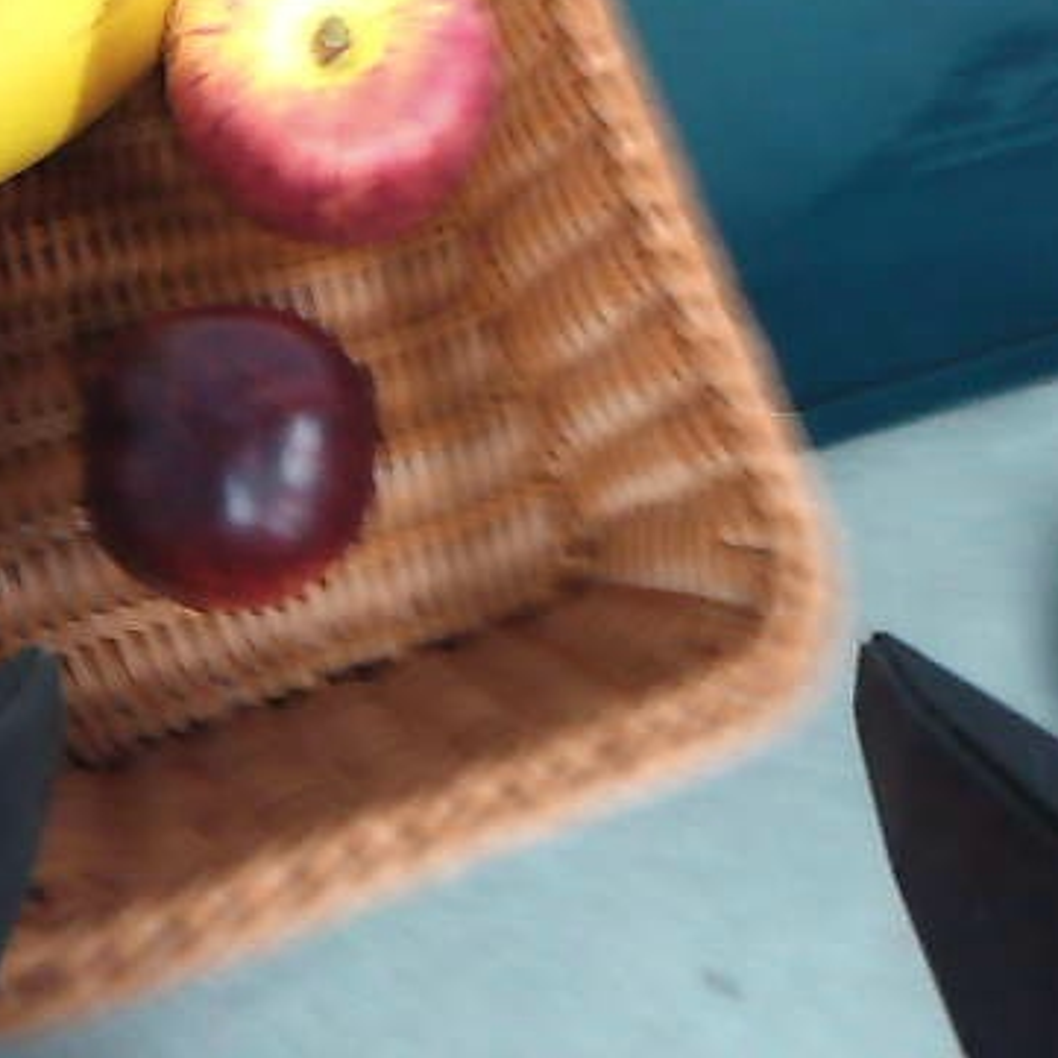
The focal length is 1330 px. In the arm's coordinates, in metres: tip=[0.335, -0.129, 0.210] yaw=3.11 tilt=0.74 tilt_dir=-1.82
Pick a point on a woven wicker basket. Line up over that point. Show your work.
Woven wicker basket: at (575, 605)
Where the gripper would land: (331, 775)
Offset right in the picture ~ 0.057 m
Offset up in the picture ~ 0.040 m
Picture right, in the arm's axes = (cos(yaw), sin(yaw)) = (cos(3.11), sin(3.11)) = (-1.000, 0.032)
Picture up, in the arm's axes = (-sin(yaw), cos(yaw)) = (-0.032, -1.000)
Move = offset right * picture right + offset up * picture up = 0.057 * (-1.000, 0.032) + 0.040 * (-0.032, -1.000) = (-0.058, -0.038) m
Target = tip + move = (0.335, -0.129) + (-0.058, -0.038) = (0.277, -0.167) m
Length of the move = sqrt((-0.058)**2 + (-0.038)**2) = 0.069 m
Already lined up (within 0.02 m)? 0.069 >= 0.02, so no
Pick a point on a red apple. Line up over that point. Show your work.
Red apple: at (335, 51)
Where the gripper would land: (331, 775)
Offset right in the picture ~ -0.007 m
Offset up in the picture ~ 0.136 m
Picture right, in the arm's axes = (cos(yaw), sin(yaw)) = (cos(3.11), sin(3.11)) = (-1.000, 0.032)
Picture up, in the arm's axes = (-sin(yaw), cos(yaw)) = (-0.032, -1.000)
Move = offset right * picture right + offset up * picture up = -0.007 * (-1.000, 0.032) + 0.136 * (-0.032, -1.000) = (0.003, -0.136) m
Target = tip + move = (0.335, -0.129) + (0.003, -0.136) = (0.338, -0.265) m
Length of the move = sqrt(0.003**2 + (-0.136)**2) = 0.136 m
Already lined up (within 0.02 m)? 0.136 >= 0.02, so no
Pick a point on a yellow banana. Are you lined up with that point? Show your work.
Yellow banana: at (42, 33)
Where the gripper would land: (331, 775)
Offset right in the picture ~ -0.066 m
Offset up in the picture ~ 0.142 m
Picture right, in the arm's axes = (cos(yaw), sin(yaw)) = (cos(3.11), sin(3.11)) = (-1.000, 0.032)
Picture up, in the arm's axes = (-sin(yaw), cos(yaw)) = (-0.032, -1.000)
Move = offset right * picture right + offset up * picture up = -0.066 * (-1.000, 0.032) + 0.142 * (-0.032, -1.000) = (0.061, -0.144) m
Target = tip + move = (0.335, -0.129) + (0.061, -0.144) = (0.396, -0.273) m
Length of the move = sqrt(0.061**2 + (-0.144)**2) = 0.156 m
Lined up (within 0.02 m)? 0.156 >= 0.02, so no
